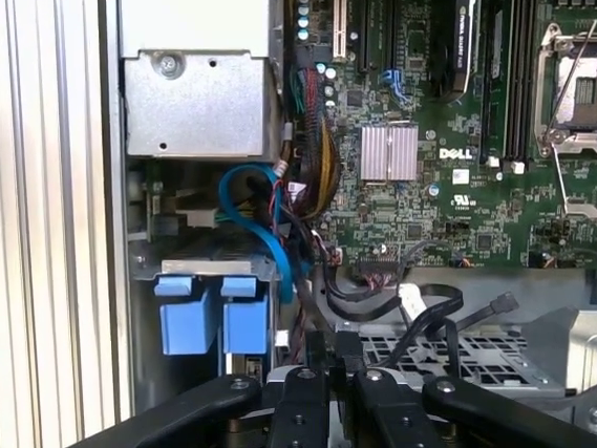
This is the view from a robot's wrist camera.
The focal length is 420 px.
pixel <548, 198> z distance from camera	33.4 cm
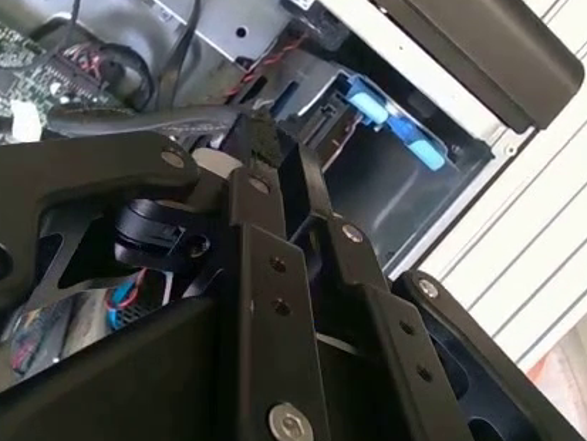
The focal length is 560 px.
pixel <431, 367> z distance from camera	9.1 cm
